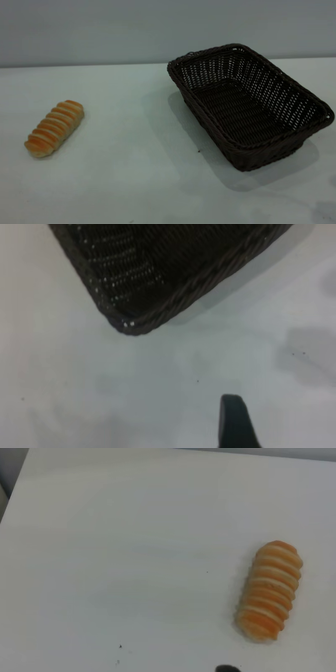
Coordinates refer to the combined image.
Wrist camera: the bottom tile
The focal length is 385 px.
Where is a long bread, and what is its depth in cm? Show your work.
Location: (269, 592)
Edge pixels: (244, 583), (293, 599)
Size in the image = √((293 - 244)² + (599 - 583)²) = 52 px
Physical size ≈ 6.4 cm
Distance from the camera = focal length · physical size / size in the image = 385 · 6.4 / 52 = 47.4 cm
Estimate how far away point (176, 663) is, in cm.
48.8
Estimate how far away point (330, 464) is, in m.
0.635
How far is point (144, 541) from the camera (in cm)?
57.3
